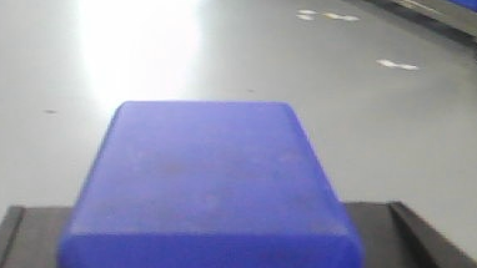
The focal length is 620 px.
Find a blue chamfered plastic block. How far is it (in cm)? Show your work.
Pixel: (210, 247)
Endpoints: (59, 249), (361, 249)
Size in the image = 361 − 59 = 302 px
True size ≈ 4.1 cm
Distance = focal length × true size / size in the image = 620 × 4.1 / 302 = 8.4 cm
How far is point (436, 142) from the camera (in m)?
2.087
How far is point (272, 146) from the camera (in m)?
0.108
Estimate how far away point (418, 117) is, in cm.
223.3
